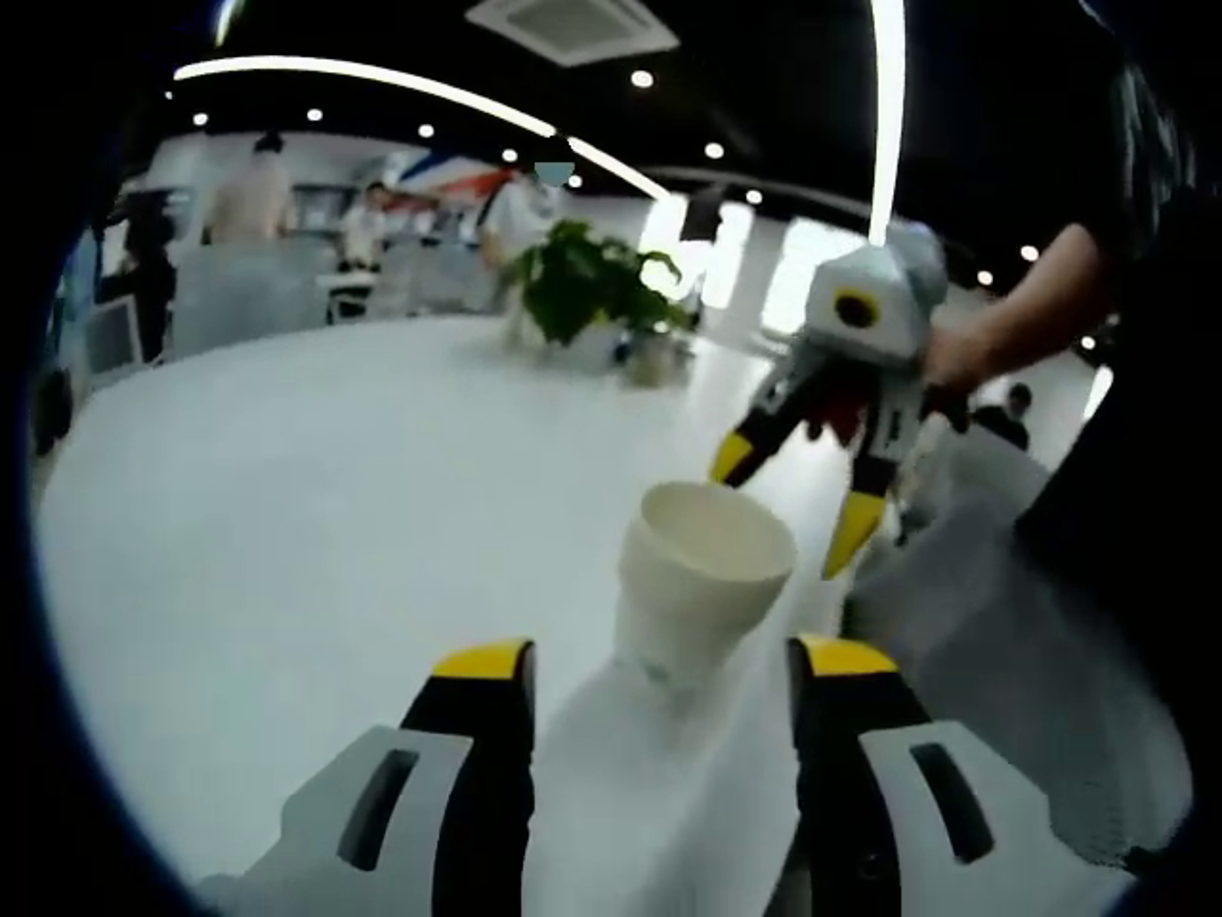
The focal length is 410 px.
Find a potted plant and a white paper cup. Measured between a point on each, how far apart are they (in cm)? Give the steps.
Potted plant: at (579, 281), depth: about 67.7 cm
White paper cup: at (694, 543), depth: about 19.6 cm
Gap in the image plane: about 40.9 cm
Depth gap = 67.7 - 19.6 = 48.1 cm
Straight-line distance = sqrt(gap in the image plane^2 + depth gap^2) = sqrt(40.9^2 + 48.1^2) = 63.1 cm
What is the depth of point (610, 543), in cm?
32.2
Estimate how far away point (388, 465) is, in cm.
32.8
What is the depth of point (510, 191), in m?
1.20
